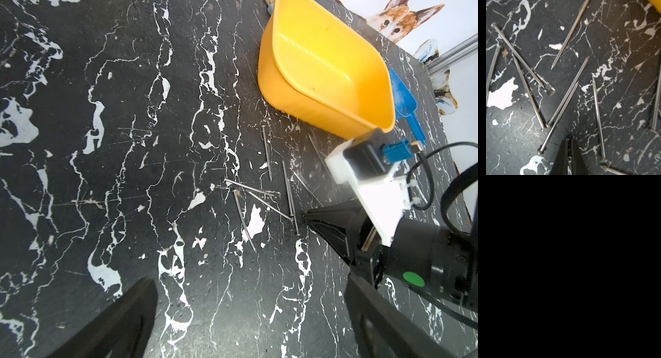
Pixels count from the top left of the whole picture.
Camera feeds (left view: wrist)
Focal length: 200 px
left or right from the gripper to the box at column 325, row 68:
right
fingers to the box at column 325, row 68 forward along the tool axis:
35.6 centimetres
